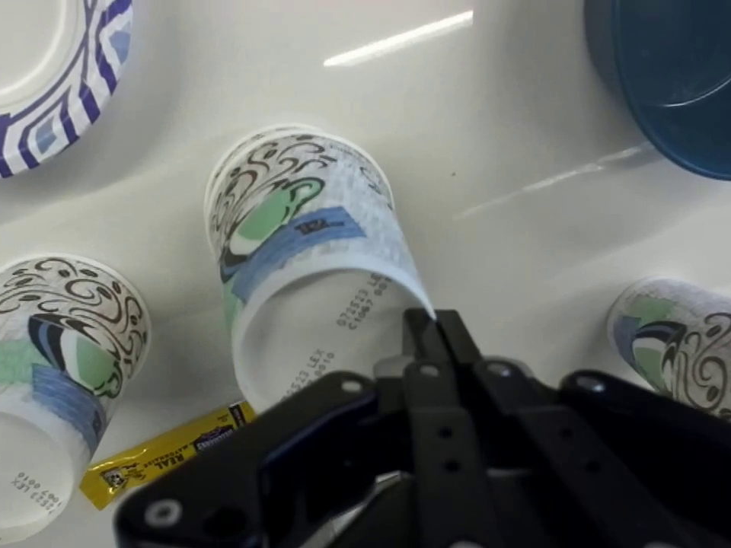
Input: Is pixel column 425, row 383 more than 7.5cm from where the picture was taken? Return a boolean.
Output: True
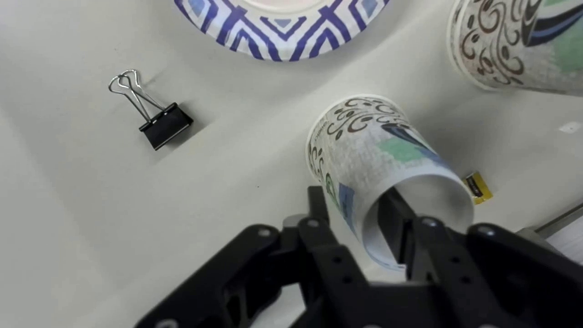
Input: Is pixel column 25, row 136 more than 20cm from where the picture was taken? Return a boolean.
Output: True
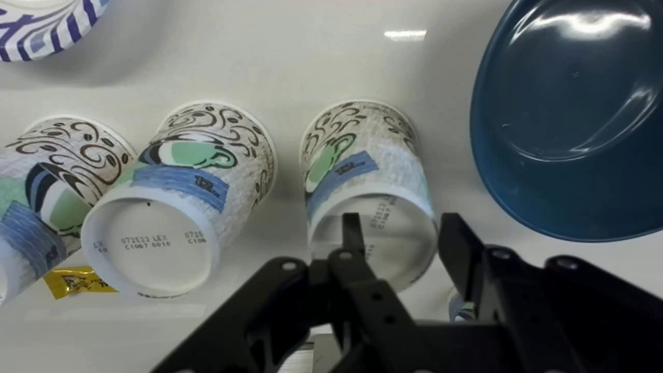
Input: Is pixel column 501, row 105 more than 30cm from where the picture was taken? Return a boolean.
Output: False
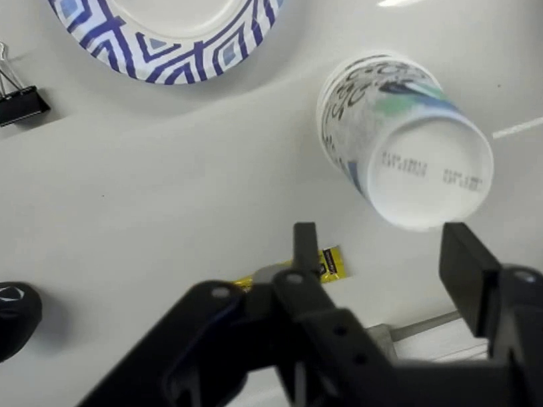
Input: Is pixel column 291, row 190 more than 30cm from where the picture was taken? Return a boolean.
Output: True
